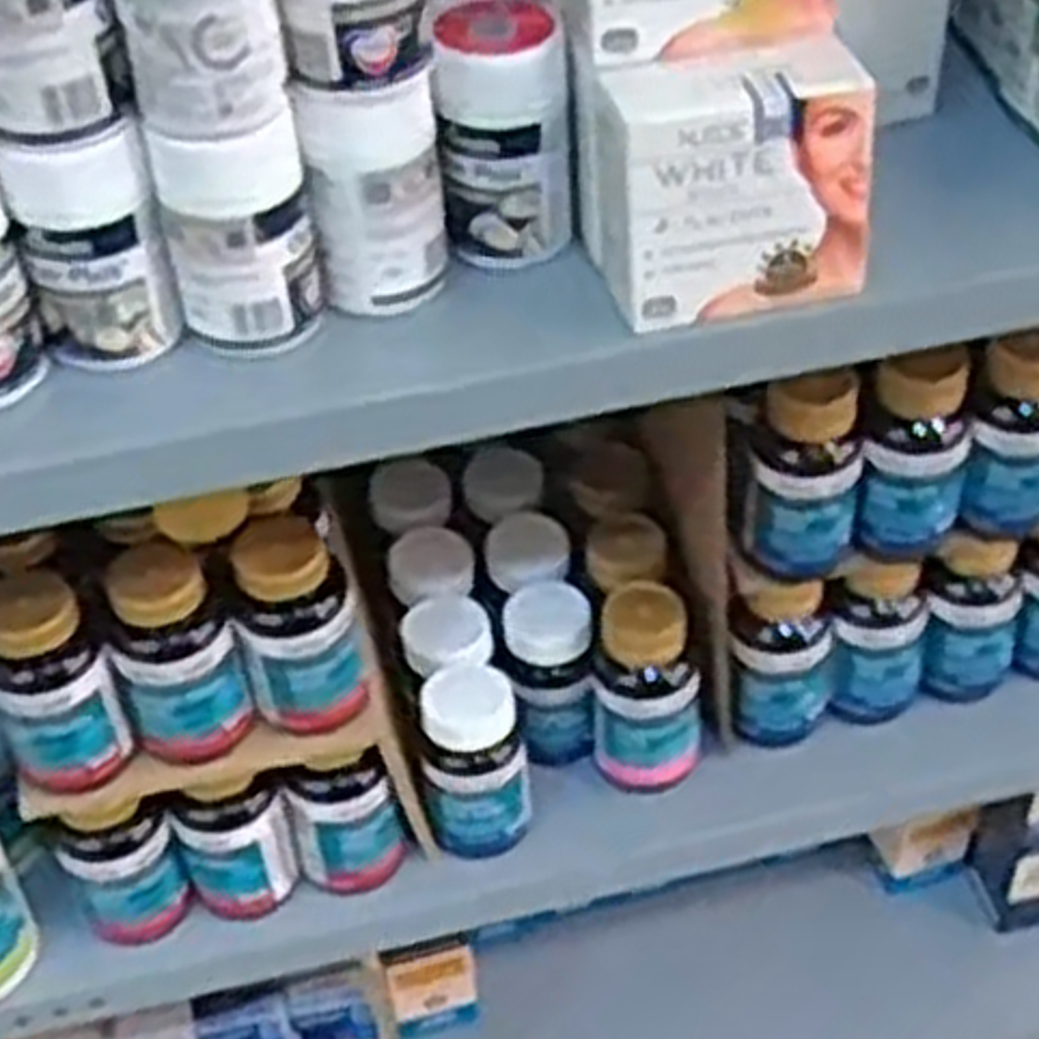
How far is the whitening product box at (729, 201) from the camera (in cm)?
63.6
